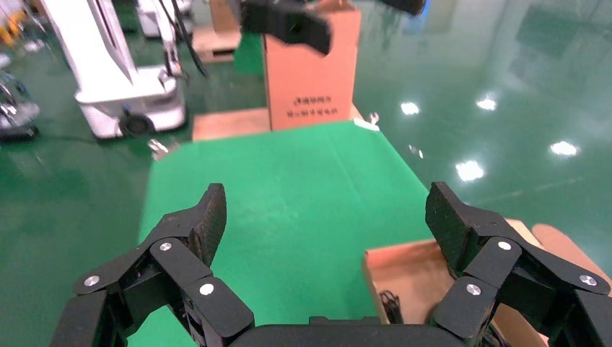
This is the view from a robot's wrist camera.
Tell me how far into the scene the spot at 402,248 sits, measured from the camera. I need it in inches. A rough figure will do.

21 in

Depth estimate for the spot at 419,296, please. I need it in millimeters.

508 mm

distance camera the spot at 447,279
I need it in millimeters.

529 mm

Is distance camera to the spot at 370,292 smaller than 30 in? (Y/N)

Y

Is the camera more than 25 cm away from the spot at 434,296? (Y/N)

Y

